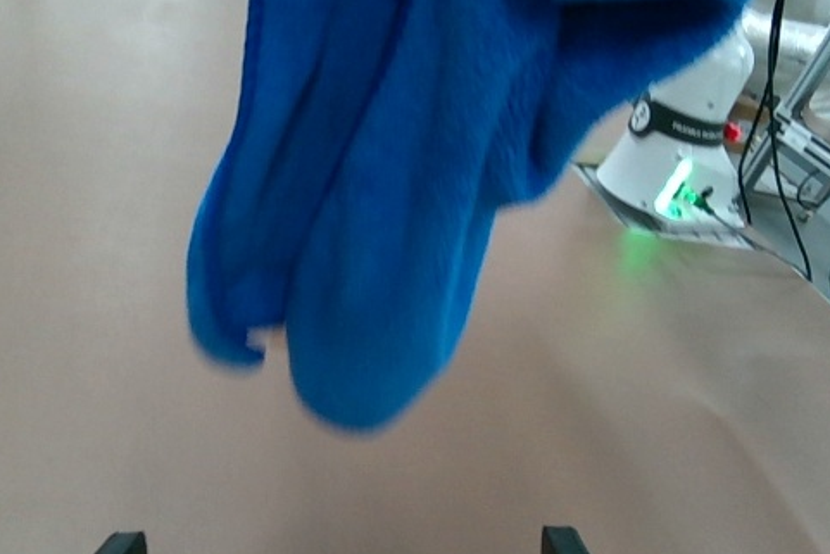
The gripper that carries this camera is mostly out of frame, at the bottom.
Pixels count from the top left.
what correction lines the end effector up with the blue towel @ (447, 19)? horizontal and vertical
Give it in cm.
2.5 to the right; 13.1 up
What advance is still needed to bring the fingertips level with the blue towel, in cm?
2.0
